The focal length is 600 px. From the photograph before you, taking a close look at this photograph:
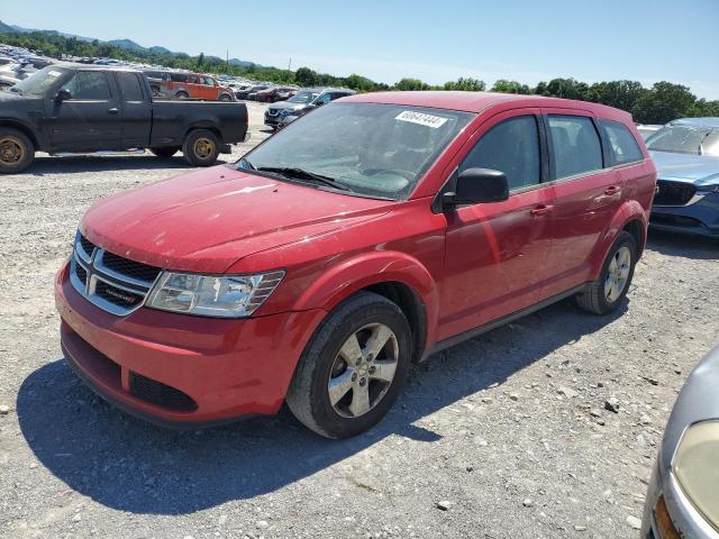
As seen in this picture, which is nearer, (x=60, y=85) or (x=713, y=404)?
(x=713, y=404)

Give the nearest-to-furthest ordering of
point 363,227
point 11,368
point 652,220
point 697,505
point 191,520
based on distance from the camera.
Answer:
point 697,505
point 191,520
point 363,227
point 11,368
point 652,220

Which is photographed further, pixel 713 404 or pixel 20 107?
pixel 20 107

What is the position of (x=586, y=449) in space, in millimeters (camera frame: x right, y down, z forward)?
(1244, 986, 3309)

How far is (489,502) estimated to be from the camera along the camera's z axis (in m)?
2.79

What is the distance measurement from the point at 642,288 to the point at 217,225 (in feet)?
16.5

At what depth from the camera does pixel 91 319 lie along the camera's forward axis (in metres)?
2.81

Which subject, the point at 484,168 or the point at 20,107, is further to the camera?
the point at 20,107

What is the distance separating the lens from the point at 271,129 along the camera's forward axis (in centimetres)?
2208

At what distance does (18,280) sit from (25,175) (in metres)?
5.47

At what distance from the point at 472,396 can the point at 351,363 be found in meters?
1.09

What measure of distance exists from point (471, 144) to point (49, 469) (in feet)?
9.12

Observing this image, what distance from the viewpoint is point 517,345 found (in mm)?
4605

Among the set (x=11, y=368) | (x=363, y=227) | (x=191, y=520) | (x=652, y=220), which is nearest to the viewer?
(x=191, y=520)

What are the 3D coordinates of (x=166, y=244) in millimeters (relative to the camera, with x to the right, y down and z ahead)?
(-878, -115, 2758)

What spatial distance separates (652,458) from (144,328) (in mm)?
2727

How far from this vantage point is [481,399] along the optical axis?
373cm

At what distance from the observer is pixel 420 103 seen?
13.0ft

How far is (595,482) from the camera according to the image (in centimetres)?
303

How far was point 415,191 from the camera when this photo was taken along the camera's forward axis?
10.9 ft

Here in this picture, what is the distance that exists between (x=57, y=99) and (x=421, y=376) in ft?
29.1

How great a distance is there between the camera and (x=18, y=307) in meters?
4.43

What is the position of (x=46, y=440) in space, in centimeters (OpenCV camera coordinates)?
(-154, 84, 297)
